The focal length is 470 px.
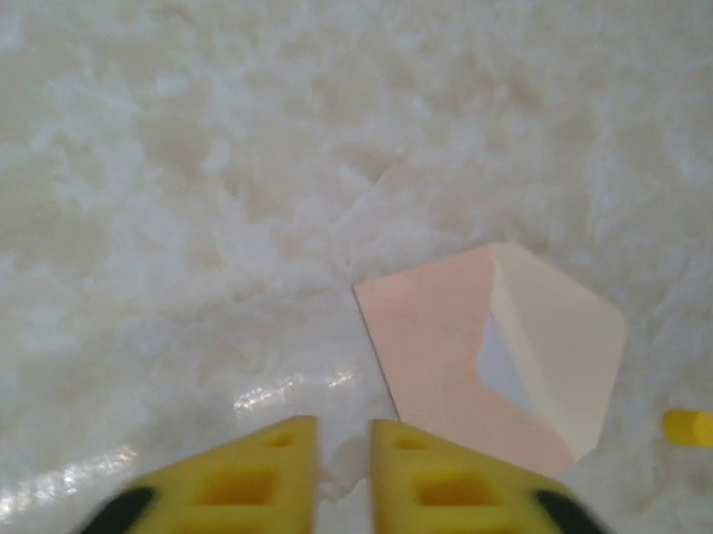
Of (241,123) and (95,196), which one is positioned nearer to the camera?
(95,196)

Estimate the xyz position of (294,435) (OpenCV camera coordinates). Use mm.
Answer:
(-11, 30, 82)

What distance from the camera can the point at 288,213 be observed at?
0.299 metres

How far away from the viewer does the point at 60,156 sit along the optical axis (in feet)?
0.858

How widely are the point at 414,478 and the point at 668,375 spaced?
385 millimetres

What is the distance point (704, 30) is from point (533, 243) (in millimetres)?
367

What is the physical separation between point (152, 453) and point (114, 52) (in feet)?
0.790

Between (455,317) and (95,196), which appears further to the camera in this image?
(455,317)

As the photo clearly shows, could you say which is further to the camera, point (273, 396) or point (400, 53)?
point (400, 53)

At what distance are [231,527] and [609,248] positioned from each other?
39.6 centimetres

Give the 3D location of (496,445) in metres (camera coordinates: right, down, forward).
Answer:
(0.090, 0.116, 0.305)

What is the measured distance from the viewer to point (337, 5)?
0.356 metres

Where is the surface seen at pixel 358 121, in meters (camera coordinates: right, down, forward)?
(0.002, -0.103, 0.335)

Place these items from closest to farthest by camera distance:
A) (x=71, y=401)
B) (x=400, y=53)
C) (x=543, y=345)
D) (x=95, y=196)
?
(x=71, y=401)
(x=95, y=196)
(x=543, y=345)
(x=400, y=53)

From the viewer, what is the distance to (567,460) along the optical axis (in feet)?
1.050

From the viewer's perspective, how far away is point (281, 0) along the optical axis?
340mm

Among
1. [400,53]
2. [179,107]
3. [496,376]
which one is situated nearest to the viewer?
[179,107]

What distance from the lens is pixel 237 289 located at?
10.90 inches

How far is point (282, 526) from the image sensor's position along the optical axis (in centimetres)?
5.7

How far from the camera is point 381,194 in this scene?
0.326 metres

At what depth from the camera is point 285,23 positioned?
336 mm

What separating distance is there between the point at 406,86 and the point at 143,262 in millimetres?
229
